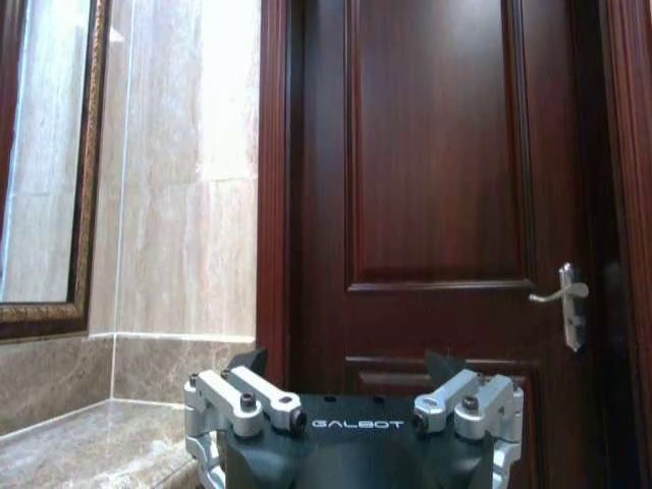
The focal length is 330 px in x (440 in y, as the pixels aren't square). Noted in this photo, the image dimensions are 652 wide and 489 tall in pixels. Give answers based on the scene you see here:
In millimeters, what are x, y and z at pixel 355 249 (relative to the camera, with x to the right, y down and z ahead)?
(64, 2, 864)

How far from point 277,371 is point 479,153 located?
633 mm

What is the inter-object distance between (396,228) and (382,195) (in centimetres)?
7.6

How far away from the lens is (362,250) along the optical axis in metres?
0.860

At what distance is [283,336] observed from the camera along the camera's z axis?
75.7 centimetres

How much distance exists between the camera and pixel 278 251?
2.542ft

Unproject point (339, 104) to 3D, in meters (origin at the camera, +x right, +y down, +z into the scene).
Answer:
(0.025, -0.296, 0.909)

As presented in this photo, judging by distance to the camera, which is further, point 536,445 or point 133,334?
point 133,334

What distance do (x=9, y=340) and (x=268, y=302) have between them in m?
0.481

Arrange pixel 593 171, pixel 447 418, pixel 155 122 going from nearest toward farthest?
1. pixel 447 418
2. pixel 593 171
3. pixel 155 122

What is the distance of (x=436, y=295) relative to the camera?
81.7 centimetres

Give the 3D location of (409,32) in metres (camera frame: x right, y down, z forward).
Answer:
(0.213, -0.440, 0.896)

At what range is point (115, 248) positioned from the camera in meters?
0.874

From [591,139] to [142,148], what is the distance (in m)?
1.127

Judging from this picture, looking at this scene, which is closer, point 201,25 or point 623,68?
point 623,68

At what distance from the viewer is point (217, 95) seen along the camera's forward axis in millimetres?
886

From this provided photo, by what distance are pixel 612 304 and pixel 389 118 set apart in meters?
0.587

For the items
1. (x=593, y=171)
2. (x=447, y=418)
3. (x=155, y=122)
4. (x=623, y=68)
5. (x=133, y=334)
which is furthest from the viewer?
(x=155, y=122)

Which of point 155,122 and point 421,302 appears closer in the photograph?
point 421,302

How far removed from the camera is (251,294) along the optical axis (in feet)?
2.636

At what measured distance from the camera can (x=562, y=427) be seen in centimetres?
73.7

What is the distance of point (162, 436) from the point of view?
0.619 m

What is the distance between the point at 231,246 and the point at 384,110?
480 mm
